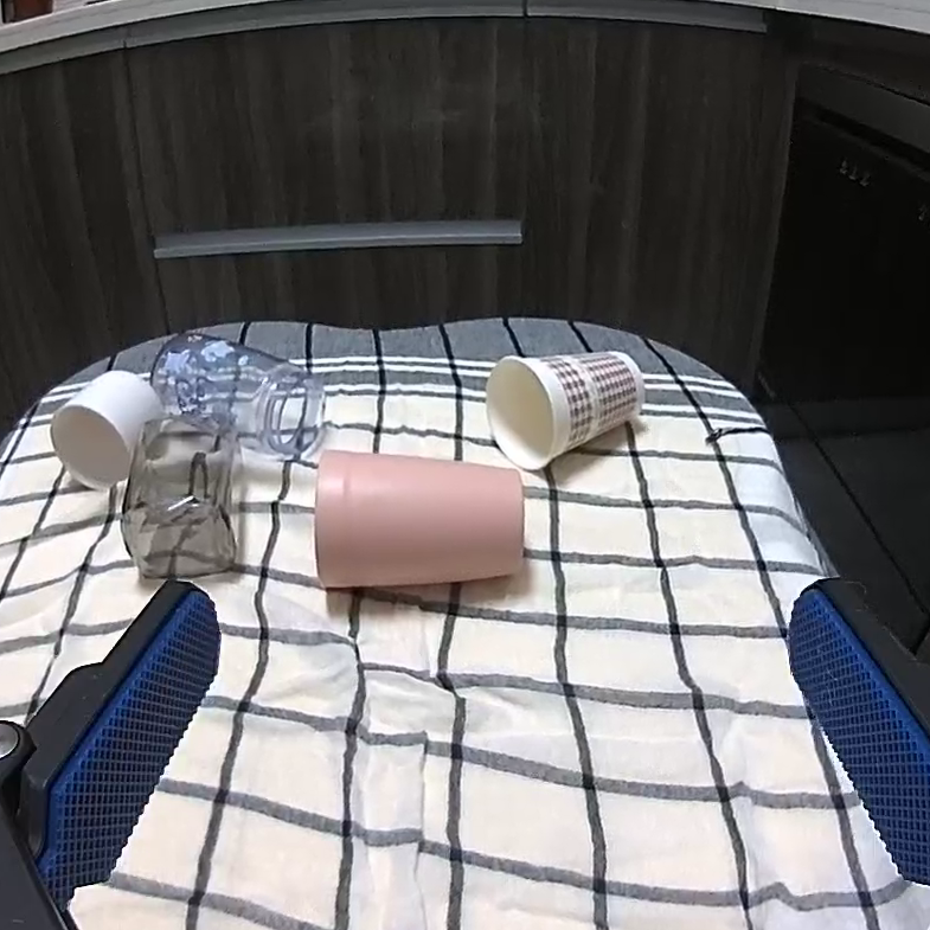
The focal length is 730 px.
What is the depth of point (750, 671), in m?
0.339
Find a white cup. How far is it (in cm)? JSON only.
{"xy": [98, 425], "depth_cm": 43.2}
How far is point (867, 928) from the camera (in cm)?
20.4
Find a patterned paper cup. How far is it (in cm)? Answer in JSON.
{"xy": [566, 402], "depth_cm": 46.4}
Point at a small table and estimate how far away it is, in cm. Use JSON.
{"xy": [730, 399], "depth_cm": 57.2}
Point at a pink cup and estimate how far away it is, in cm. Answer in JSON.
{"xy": [418, 520], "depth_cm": 36.8}
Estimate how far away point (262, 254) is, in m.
1.111
